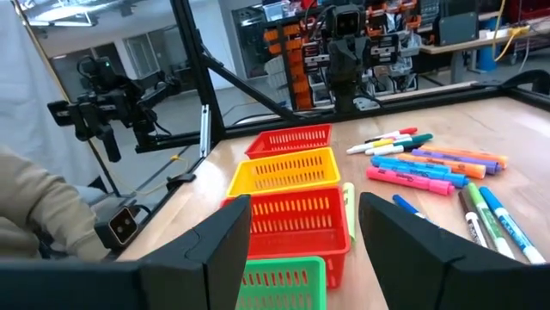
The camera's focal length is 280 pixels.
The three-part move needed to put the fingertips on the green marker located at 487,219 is 216 millimetres right, 112 millimetres down and 159 millimetres forward.
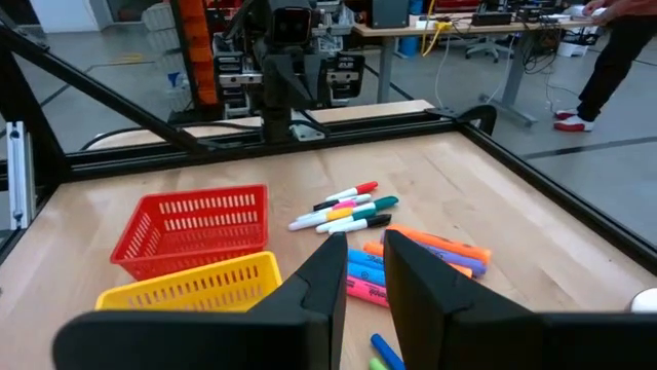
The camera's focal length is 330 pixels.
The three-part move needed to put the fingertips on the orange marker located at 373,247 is 38 millimetres right, 147 millimetres down and 243 millimetres forward.
